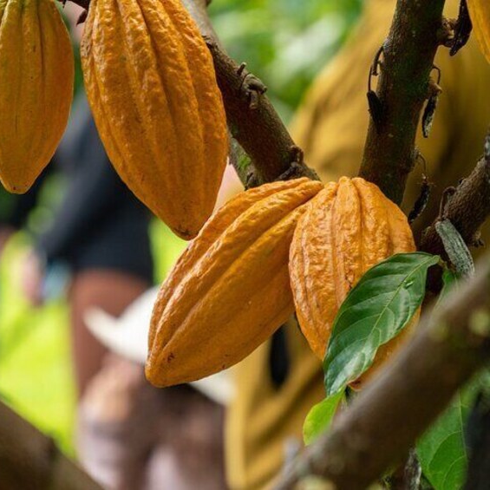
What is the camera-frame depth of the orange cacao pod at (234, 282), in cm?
144.3
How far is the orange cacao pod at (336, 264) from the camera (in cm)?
141.6
